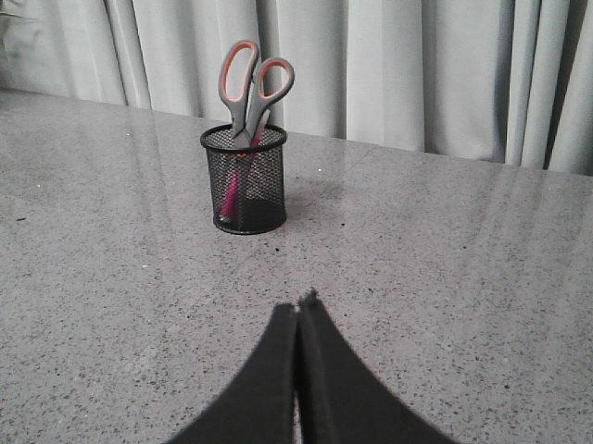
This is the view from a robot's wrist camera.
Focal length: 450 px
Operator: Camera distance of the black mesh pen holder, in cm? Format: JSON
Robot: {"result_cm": 46.2}
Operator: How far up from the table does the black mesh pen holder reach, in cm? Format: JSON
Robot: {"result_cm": 9.2}
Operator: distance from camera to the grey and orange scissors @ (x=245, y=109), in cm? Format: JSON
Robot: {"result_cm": 47.7}
